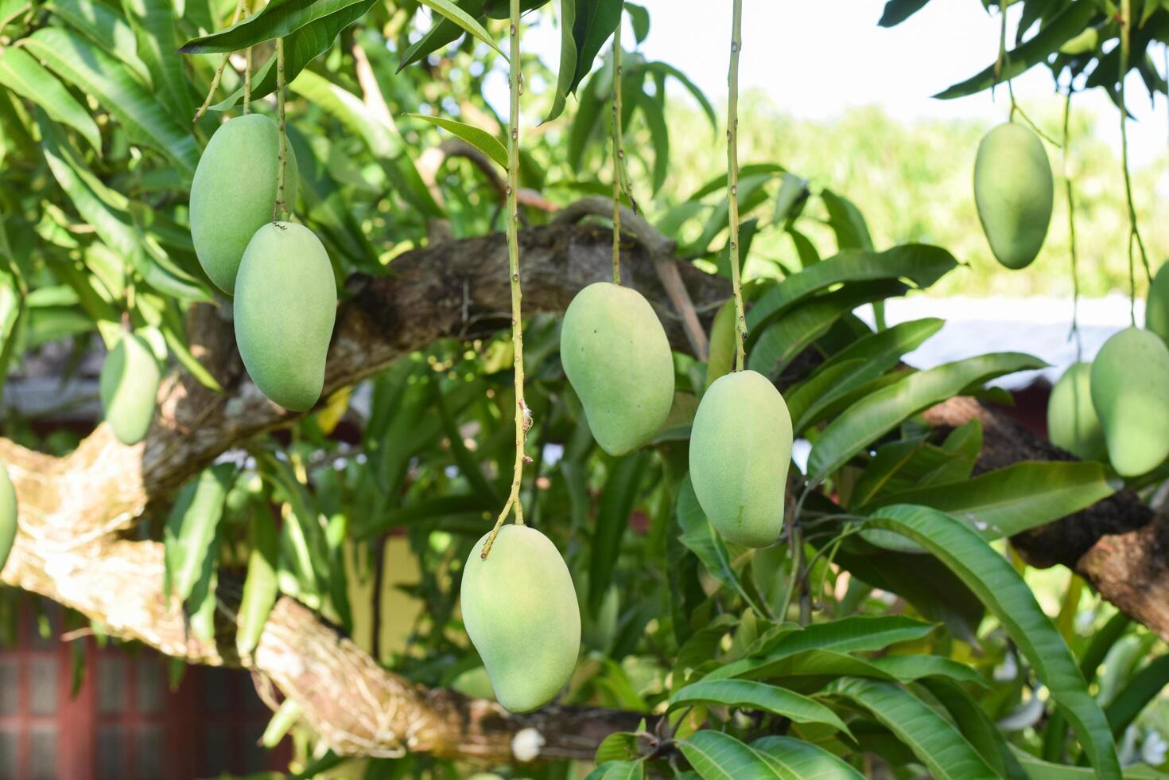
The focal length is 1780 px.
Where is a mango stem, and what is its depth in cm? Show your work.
Location: (617, 154)
Opposite edges: (615, 282), (617, 20)
Size in pixels = sqrt((617 - 615)**2 + (282 - 20)**2) = 262 px
Real size ~ 15.3 cm
Distance from the camera = focal length * real size / size in pixels = 1780 * 15.3 / 262 = 103.9 cm
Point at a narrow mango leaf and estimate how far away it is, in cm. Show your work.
Location: (844, 665)
Opposite edges: (706, 675), (982, 680)
Size in pixels = sqrt((982 - 706)**2 + (680 - 675)**2) = 276 px
Real size ~ 20.0 cm
Distance from the camera = focal length * real size / size in pixels = 1780 * 20.0 / 276 = 129.0 cm
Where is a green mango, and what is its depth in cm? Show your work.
Location: (522, 617)
Opposite edges: (507, 525), (535, 707)
Size in pixels = sqrt((535 - 507)**2 + (707 - 525)**2) = 184 px
Real size ~ 10.0 cm
Distance from the camera = focal length * real size / size in pixels = 1780 * 10.0 / 184 = 96.7 cm
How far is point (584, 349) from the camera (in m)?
1.033
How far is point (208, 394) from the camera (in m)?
1.882
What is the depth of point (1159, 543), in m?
1.568
